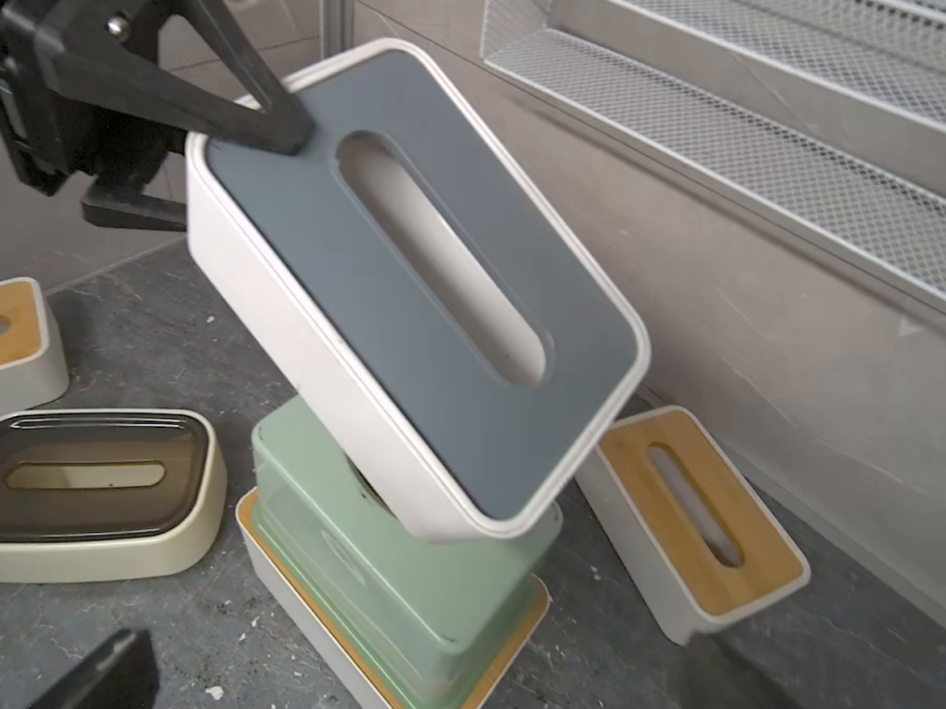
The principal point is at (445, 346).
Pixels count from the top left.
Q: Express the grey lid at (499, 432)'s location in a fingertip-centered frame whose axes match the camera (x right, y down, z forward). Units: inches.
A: (1.0, -0.9, 4.0)
